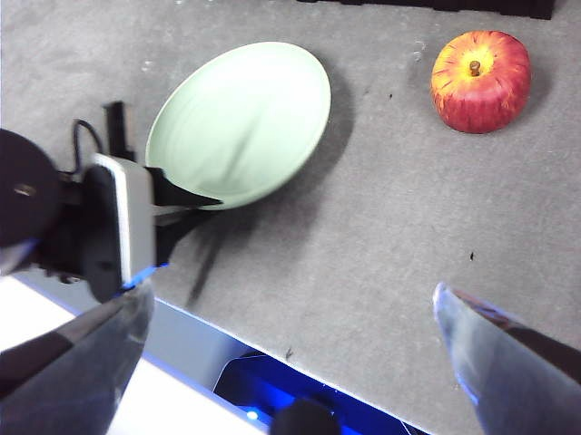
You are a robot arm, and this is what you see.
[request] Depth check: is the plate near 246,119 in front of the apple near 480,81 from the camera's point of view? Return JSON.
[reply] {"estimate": false}
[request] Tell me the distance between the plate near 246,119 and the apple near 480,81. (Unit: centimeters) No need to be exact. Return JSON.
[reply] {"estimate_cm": 23}
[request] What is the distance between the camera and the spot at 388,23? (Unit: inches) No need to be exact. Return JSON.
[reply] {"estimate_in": 16}
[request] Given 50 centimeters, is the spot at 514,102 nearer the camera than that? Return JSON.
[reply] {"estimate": true}
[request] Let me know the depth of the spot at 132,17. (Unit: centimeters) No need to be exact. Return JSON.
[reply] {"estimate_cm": 57}
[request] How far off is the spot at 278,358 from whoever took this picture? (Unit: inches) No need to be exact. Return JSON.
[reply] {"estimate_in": 13}
